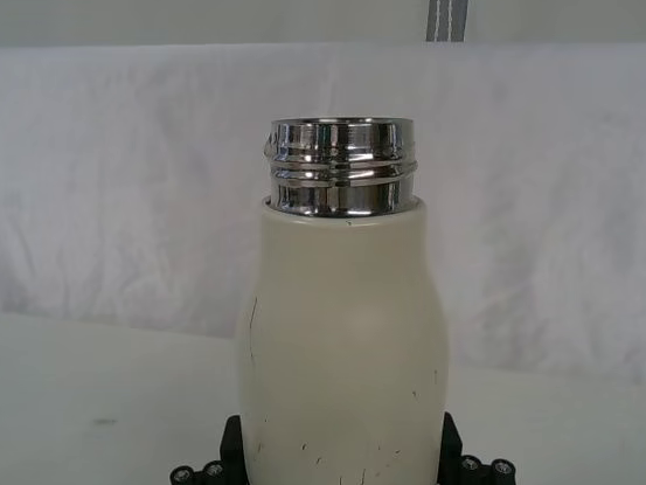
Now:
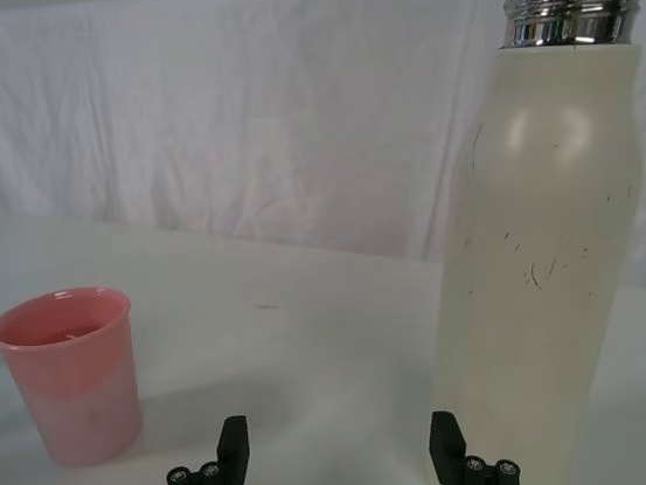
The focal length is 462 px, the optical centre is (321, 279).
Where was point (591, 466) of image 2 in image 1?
out of view
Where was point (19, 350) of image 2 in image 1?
out of view
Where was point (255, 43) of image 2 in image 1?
[110, 110]
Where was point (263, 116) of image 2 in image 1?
[121, 186]
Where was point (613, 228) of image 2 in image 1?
[416, 427]
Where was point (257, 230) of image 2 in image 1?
[120, 308]
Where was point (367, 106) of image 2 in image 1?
[233, 181]
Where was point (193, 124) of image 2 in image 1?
[41, 191]
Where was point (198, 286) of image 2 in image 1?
[25, 393]
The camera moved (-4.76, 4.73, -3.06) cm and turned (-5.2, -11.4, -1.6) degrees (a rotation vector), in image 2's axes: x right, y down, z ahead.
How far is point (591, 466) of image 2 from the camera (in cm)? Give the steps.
Match in image 1: out of view, so can't triangulate
Depth ≈ 24.8 cm
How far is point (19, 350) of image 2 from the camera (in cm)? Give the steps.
Match in image 1: out of view, so can't triangulate
Depth ≈ 21.6 cm
